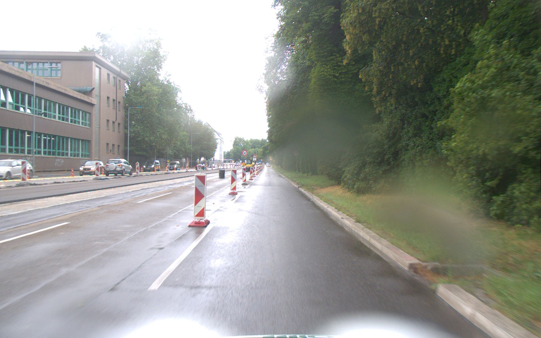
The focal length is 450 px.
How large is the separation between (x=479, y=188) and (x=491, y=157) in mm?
2432

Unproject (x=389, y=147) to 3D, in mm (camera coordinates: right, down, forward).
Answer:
(4952, -771, 19717)

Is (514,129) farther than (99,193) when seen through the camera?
No

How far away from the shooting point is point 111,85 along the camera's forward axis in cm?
7593

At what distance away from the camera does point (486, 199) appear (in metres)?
12.4

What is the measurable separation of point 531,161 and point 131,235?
27.8 ft

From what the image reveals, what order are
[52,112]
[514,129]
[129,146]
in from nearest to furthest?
[514,129] < [52,112] < [129,146]

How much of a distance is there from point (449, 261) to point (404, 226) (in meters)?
2.80

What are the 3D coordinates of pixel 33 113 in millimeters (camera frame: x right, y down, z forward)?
(-27160, -5608, 51188)

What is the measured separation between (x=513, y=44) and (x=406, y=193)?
25.8ft

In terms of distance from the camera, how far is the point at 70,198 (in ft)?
57.0

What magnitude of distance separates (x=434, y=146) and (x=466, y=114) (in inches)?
256

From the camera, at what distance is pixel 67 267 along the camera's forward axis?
20.2 feet

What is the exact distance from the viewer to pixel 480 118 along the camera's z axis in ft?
34.0

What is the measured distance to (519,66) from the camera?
34.7ft

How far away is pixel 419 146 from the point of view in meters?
18.0

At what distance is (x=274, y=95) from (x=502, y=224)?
120ft

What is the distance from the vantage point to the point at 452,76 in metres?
15.9

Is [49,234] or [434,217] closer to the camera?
[49,234]

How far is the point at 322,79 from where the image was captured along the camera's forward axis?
25784mm

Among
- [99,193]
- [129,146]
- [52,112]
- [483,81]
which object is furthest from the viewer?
[129,146]

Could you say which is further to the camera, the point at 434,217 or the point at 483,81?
the point at 434,217

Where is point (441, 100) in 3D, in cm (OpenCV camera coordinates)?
(620, -236, 1699)
